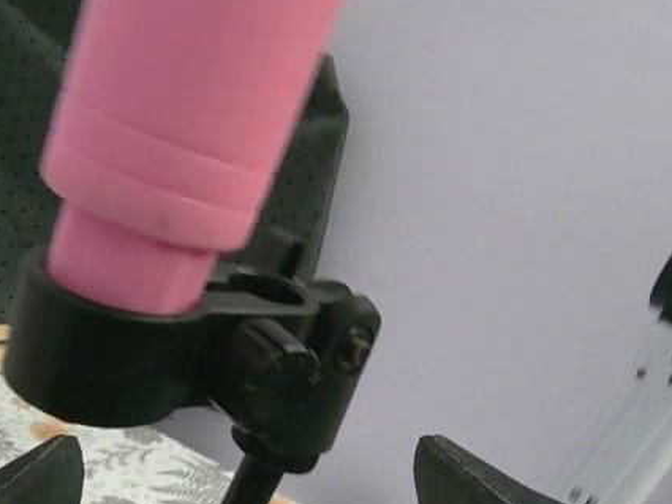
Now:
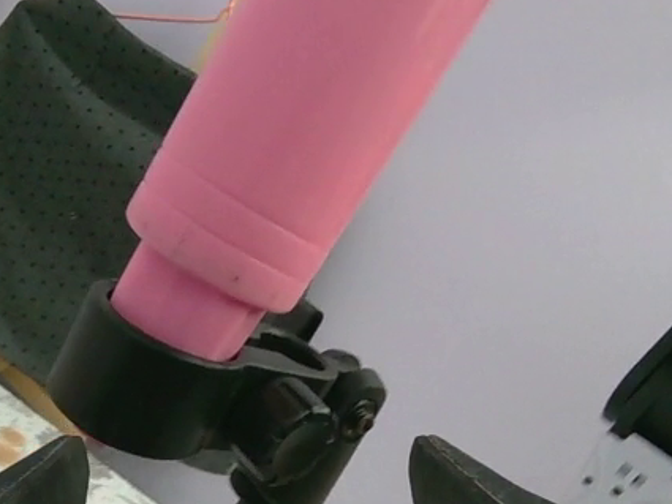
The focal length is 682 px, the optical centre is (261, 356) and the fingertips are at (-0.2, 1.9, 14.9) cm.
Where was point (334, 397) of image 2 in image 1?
[321, 330]
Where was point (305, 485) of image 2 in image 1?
[306, 428]
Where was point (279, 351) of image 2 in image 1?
[248, 291]
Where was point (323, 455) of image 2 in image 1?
[313, 395]
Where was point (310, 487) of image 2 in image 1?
[313, 428]
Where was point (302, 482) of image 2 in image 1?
[299, 426]
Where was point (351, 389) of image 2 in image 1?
[340, 319]
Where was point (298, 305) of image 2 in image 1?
[256, 237]
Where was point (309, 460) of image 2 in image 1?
[295, 404]
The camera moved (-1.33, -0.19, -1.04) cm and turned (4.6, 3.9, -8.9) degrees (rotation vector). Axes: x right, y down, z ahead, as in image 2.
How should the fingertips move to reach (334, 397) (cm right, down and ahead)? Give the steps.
Same point in image 1: (321, 330)
Lens distortion: small
Without the rotation = (321, 330) rotated by (-4.6, -3.9, 8.9) degrees = (274, 391)
Shift in x = 274 - 334 = -60 px
Pixels from centre = 274 - 261 = 13 px
Depth = (focal length · move right - pixels from centre · move ahead) / shift = (682 · (-1.33) - 13 · (-1.04)) / (-60) = (-907.06 - (-13.52)) / (-60) = -893.54 / (-60) = 14.9 cm
Right of the camera = (x - centre x) · depth / focal length = (334 - 261) · 14.9 / 682 = 1.6 cm
Down from the camera = (y - centre y) · depth / focal length = (397 - 356) · 14.9 / 682 = 0.9 cm
Offset = (right, down, depth) - fingertips = (1.6, 0.9, 14.9) - (-0.2, 1.9, 14.9) = (1.8, -1.0, 0.0) cm
Between the fingers? maybe
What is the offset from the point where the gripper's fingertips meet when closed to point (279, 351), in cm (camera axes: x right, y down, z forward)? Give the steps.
Same point in image 1: (248, 291)
Lens distortion: small
Without the rotation = (248, 291) rotated by (-4.6, -3.9, 8.9) degrees = (208, 341)
Shift in x = 208 - 279 = -71 px
Pixels from centre = 208 - 261 = -53 px
Depth = (focal length · move right - pixels from centre · move ahead) / shift = (682 · (-1.33) - (-53) · (-1.04)) / (-71) = (-907.06 - 55.12) / (-71) = -962.18 / (-71) = 13.6 cm
Right of the camera = (x - centre x) · depth / focal length = (279 - 261) · 13.6 / 682 = 0.4 cm
Down from the camera = (y - centre y) · depth / focal length = (351 - 356) · 13.6 / 682 = -0.1 cm
Offset = (right, down, depth) - fingertips = (0.4, -0.1, 13.6) - (-0.2, 1.9, 14.9) = (0.6, -2.0, -1.3) cm
Between the fingers? no
